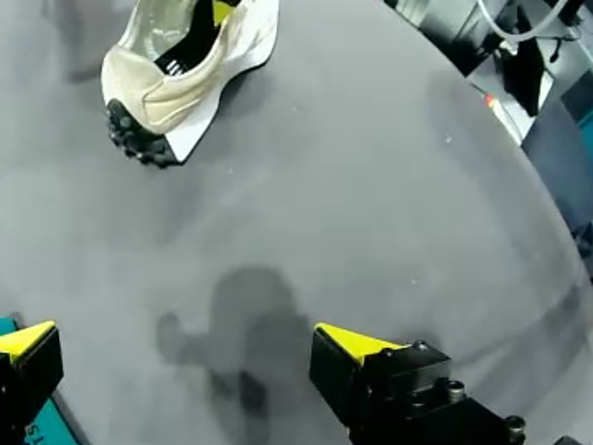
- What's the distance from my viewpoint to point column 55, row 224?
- approx. 0.270 m
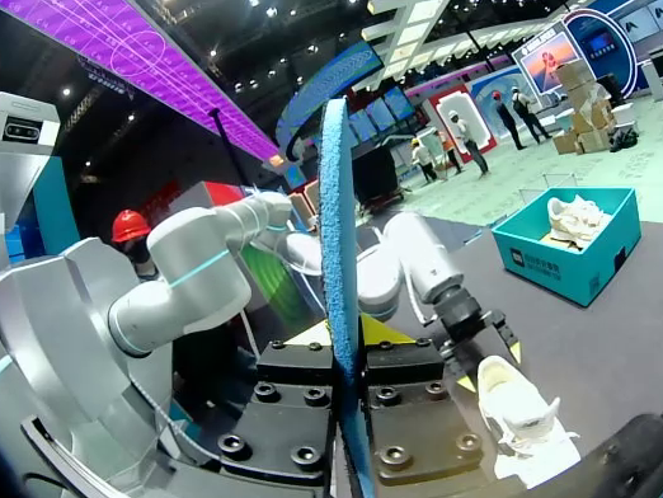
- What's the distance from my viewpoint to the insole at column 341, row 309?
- approx. 0.084 m
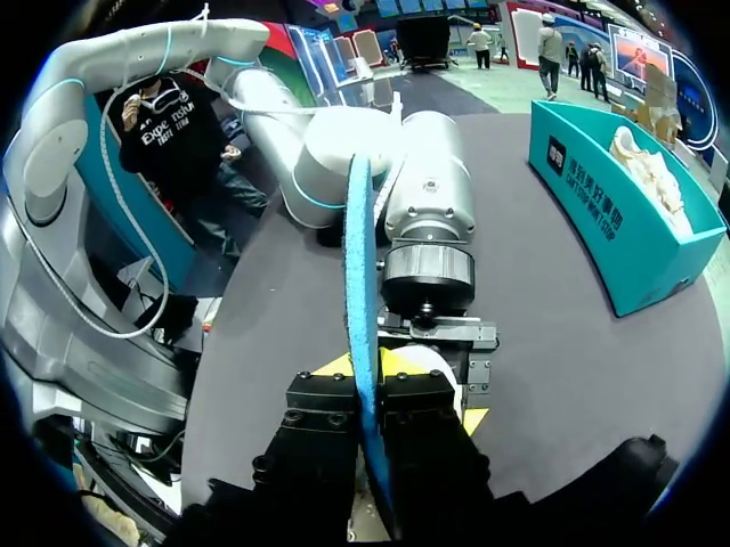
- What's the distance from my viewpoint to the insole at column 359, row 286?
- approx. 0.083 m
